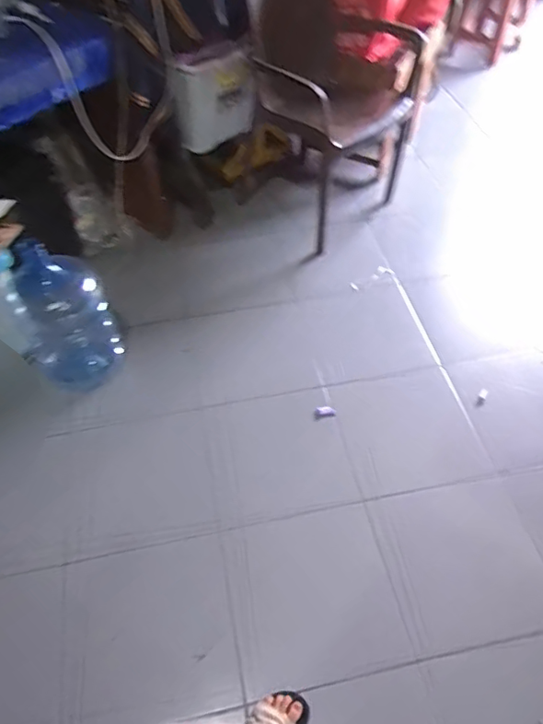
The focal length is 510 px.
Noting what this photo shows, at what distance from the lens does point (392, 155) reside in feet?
7.404

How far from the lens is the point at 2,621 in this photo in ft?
4.084

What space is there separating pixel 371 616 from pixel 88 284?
1.132 metres

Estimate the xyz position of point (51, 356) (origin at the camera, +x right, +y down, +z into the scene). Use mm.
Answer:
(-680, -15, 1601)

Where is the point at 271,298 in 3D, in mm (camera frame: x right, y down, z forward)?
(2, -237, 1947)

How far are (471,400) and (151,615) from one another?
1.125 metres

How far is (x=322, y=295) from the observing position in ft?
6.384

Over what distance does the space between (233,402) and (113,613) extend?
2.206 ft

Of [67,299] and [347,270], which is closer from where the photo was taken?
[67,299]

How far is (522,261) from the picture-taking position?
2.310 meters

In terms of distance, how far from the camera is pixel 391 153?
7.402ft

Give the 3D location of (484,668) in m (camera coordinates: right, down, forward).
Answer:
(0.483, 0.694, 1.145)

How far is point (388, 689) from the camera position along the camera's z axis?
112.2 cm

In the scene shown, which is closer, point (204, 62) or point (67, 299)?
point (67, 299)

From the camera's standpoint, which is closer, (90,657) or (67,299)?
(90,657)

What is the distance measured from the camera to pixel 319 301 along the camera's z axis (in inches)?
75.98

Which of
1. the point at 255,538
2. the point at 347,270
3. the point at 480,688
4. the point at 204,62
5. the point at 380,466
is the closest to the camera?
the point at 480,688

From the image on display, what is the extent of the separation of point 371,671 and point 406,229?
168.9cm

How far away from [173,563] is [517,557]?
3.012 ft

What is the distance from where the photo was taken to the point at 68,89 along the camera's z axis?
4.854ft

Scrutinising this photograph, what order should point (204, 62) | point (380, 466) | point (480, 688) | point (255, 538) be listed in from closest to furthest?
point (480, 688)
point (255, 538)
point (380, 466)
point (204, 62)

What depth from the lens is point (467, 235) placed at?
89.88 inches

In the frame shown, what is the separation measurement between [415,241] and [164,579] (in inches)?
64.43
